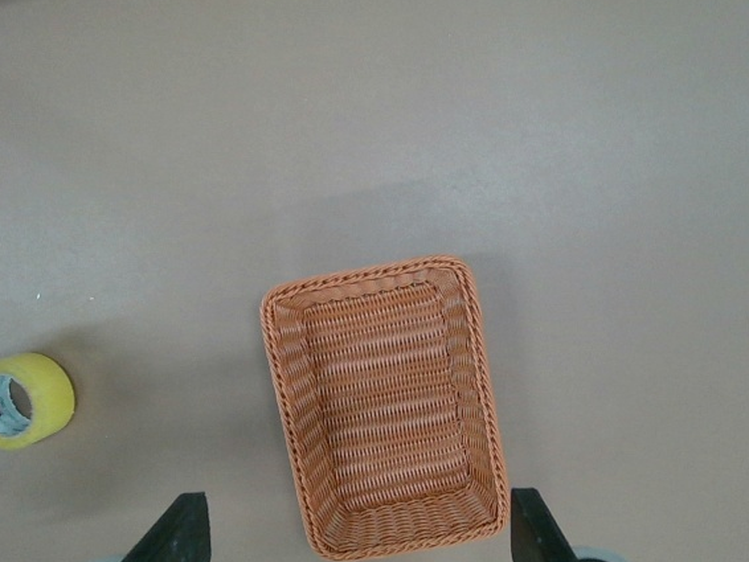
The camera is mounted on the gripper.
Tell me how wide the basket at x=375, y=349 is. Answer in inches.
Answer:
around 9.4 in
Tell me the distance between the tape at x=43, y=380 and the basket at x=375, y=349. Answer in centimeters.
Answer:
around 40.3 cm
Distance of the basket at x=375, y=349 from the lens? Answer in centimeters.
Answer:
around 62.9 cm
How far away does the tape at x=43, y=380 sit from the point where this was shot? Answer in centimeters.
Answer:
around 61.3 cm
